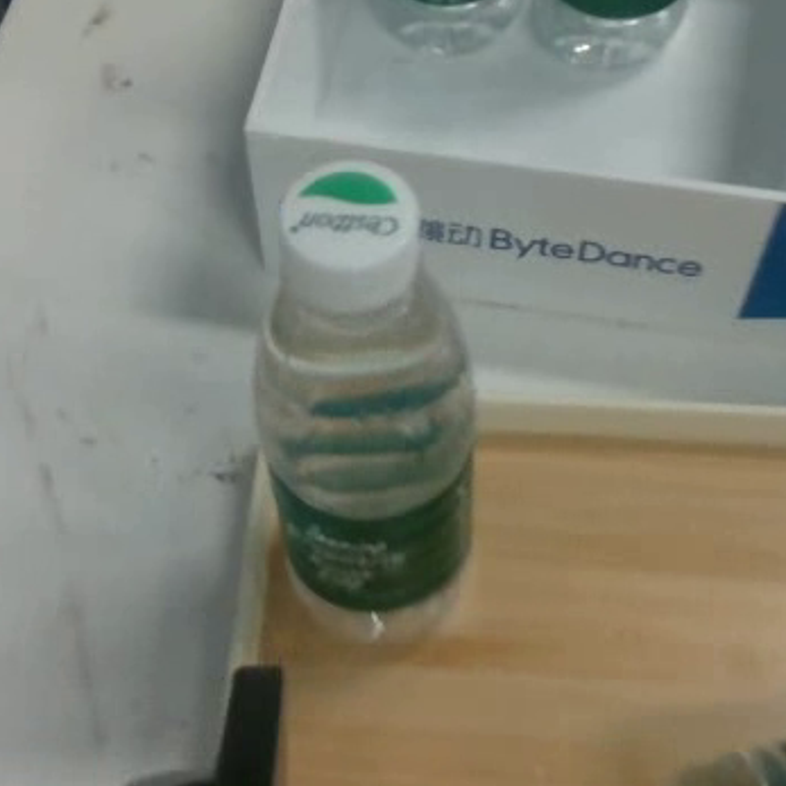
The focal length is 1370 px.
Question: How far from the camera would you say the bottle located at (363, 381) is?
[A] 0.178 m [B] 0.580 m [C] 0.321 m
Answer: C

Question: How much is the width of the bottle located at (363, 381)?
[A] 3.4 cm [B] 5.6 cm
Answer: B

